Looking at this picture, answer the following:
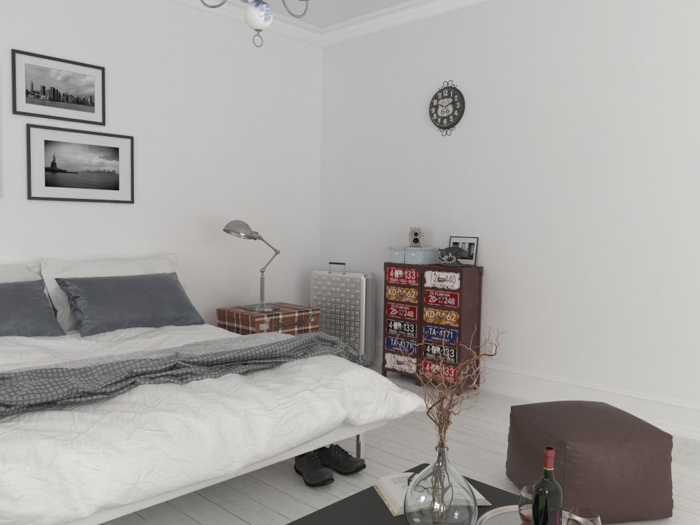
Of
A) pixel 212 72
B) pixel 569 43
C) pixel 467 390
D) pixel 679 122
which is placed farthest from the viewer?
pixel 212 72

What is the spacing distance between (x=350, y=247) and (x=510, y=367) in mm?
1839

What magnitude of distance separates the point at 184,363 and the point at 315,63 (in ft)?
12.3

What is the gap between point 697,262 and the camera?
3.56 metres

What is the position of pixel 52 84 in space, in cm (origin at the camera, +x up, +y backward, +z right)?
(118, -400, -196)

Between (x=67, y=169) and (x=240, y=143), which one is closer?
(x=67, y=169)

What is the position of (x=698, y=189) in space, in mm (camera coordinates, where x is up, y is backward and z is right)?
(426, -3544, 2036)

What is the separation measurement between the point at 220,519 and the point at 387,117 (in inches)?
142

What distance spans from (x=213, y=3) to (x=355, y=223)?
2.15 m

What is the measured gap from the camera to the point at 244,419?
2424 millimetres

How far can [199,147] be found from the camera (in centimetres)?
483

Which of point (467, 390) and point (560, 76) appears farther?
point (467, 390)

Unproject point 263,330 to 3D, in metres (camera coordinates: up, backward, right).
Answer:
(-0.50, -4.49, -0.64)

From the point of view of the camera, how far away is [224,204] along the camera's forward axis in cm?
502

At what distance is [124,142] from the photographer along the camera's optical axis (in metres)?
4.37

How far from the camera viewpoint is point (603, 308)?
156 inches

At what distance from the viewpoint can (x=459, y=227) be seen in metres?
4.70

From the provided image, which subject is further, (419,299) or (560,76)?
(419,299)

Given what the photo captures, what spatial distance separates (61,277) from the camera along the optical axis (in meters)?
3.88

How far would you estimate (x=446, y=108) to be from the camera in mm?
4714

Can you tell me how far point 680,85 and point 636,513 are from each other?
2477 mm

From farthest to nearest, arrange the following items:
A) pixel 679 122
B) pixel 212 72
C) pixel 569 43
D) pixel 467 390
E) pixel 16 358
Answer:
pixel 212 72
pixel 467 390
pixel 569 43
pixel 679 122
pixel 16 358

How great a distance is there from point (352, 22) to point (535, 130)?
205cm
